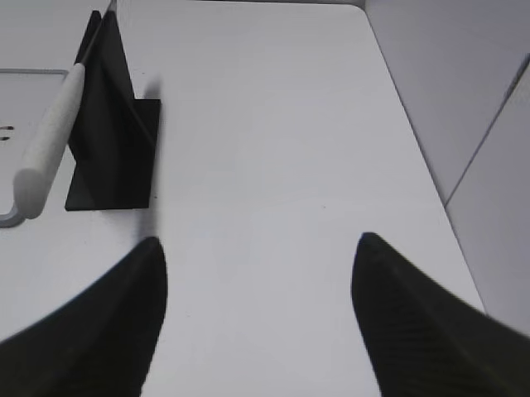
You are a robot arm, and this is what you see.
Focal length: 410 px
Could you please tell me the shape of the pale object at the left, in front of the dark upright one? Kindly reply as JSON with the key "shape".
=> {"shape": "long and rounded, like a cylinder"}
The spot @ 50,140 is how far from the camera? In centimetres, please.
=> 25.9
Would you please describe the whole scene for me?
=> A plain white surface fills most of the view, with a grey area beyond its right edge. At the upper left there is a black upright object with a flat base, a long pale rounded object in front of it, and part of a flat light-coloured item at the photo's edge. Two dark, blurry gripper fingers reach in from the bottom.
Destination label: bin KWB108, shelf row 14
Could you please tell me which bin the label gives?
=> Bin KWB108
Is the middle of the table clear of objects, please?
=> Yes, it is clear.
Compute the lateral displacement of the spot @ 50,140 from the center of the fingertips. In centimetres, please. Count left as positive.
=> 13.1
